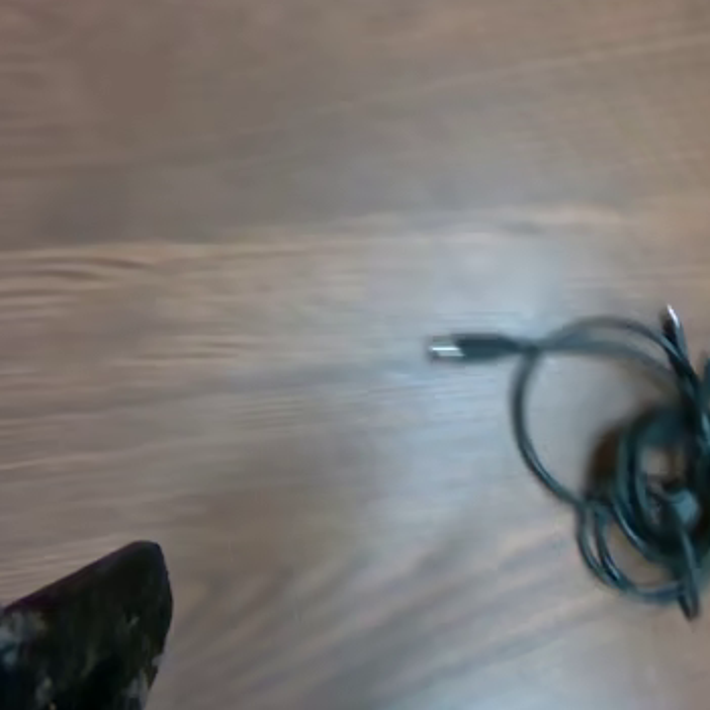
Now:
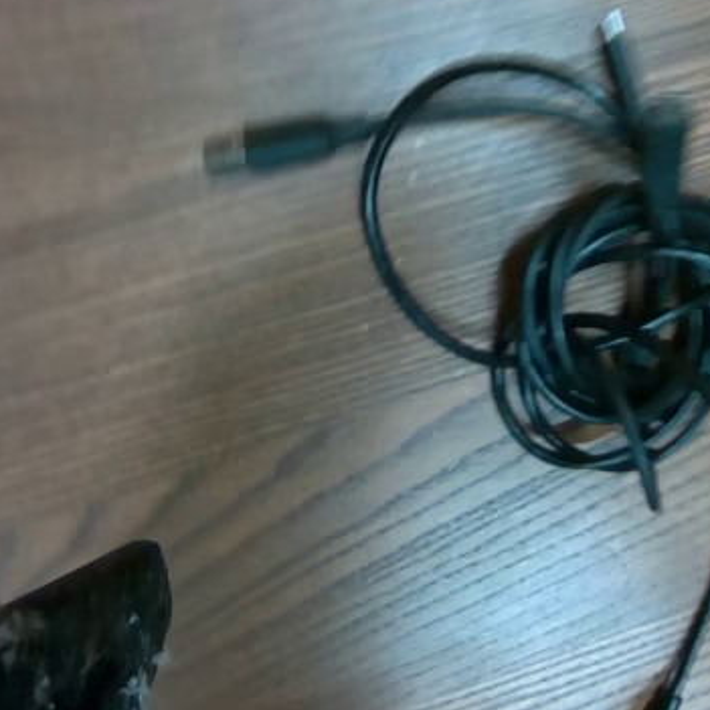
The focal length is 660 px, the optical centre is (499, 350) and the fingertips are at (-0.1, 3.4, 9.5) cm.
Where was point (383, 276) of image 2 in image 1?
[520, 440]
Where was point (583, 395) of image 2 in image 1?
[645, 531]
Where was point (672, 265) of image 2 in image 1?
[707, 452]
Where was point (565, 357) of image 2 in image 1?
[638, 499]
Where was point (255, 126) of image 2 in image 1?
[460, 335]
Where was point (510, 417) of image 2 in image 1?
[586, 550]
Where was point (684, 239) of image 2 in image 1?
out of view
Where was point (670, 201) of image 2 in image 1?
[707, 413]
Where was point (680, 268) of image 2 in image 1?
out of view
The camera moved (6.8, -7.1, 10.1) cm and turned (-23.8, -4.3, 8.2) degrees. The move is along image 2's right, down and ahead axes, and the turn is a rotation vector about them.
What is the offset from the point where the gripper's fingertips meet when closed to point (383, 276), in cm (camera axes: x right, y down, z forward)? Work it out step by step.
In image 1: (520, 440)
Lens distortion: small
Without the rotation = (520, 440) rotated by (23.8, 4.3, -8.2) degrees = (565, 153)
Parallax in x = 565 - 383 = 182 px
Pixels from centre = 565 - 499 = 66 px
Depth = (focal length · move right - pixels from centre · move ahead) / parallax = (660 · 6.8 - 66 · 10.1) / 182 = (4488 - 666.6) / 182 = 3821.4 / 182 = 21.0 cm
Right of the camera = (x - centre x) · depth / focal length = (383 - 499) · 21.0 / 660 = -3.7 cm
Down from the camera = (y - centre y) · depth / focal length = (276 - 350) · 21.0 / 660 = -2.4 cm
From the fingertips = (right, down, depth) - fingertips = (-3.7, -2.4, 21.0) - (-0.1, 3.4, 9.5) = (-3.6, -5.8, 11.5) cm
Between the fingers? no
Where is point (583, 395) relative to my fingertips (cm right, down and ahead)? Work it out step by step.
In image 1: (645, 531)
Lens distortion: small
Without the rotation = (645, 531) rotated by (23.8, 4.3, -8.2) degrees = (700, 227)
Parallax in y = 227 - 395 = -168 px
Pixels from centre = 227 - 350 = -123 px
Depth = (focal length · move down - pixels from centre · move ahead) / parallax = (660 · (-7.1) - (-123) · 10.1) / (-168) = (-4686 - (-1242.3)) / (-168) = -3443.7 / (-168) = 20.5 cm
Right of the camera = (x - centre x) · depth / focal length = (583 - 499) · 20.5 / 660 = 2.6 cm
Down from the camera = (y - centre y) · depth / focal length = (395 - 350) · 20.5 / 660 = 1.4 cm
From the fingertips = (right, down, depth) - fingertips = (2.6, 1.4, 20.5) - (-0.1, 3.4, 9.5) = (2.7, -2.0, 11.0) cm
Between the fingers? no
